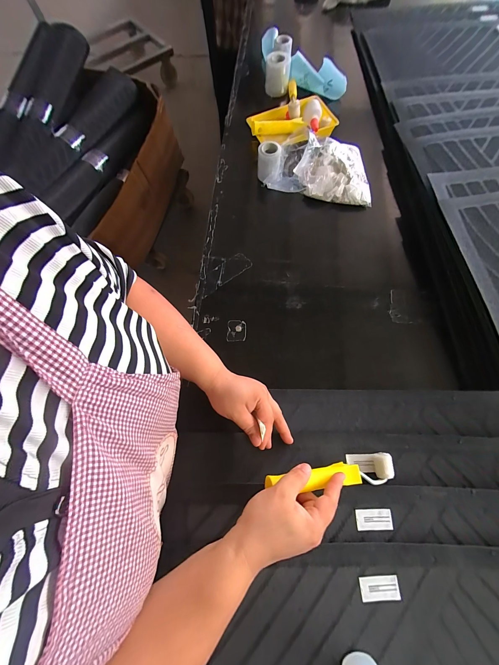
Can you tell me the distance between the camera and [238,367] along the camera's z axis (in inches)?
17.53

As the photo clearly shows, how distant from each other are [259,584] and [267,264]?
20.49 inches

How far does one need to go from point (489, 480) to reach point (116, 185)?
144.1 cm

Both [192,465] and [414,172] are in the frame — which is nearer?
[192,465]

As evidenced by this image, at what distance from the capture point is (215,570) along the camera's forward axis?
24.4 cm

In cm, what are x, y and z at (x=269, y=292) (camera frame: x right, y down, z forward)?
(4.2, -8.2, 50.0)

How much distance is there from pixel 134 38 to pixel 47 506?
9.094 ft

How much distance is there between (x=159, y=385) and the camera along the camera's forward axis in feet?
0.872

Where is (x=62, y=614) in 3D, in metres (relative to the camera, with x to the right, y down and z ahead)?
(-0.122, 0.184, 0.159)

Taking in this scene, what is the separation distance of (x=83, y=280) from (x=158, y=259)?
1.355m

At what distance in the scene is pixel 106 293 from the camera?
0.817 ft

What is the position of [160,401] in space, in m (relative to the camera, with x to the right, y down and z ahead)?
(-0.098, 0.076, 0.269)

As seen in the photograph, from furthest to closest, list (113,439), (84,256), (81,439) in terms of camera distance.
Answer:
(84,256) > (113,439) > (81,439)

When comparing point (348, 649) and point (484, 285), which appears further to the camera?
point (484, 285)

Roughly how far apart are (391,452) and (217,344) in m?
0.340

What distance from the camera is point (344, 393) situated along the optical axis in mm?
420

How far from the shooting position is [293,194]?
57.3 centimetres

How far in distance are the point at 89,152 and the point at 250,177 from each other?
2.586ft

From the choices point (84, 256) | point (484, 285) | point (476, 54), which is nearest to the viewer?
point (84, 256)

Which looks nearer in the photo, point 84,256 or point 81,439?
point 81,439

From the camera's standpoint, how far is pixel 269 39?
2.130 feet

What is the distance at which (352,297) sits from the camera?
19.30 inches

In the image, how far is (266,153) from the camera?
1.735ft
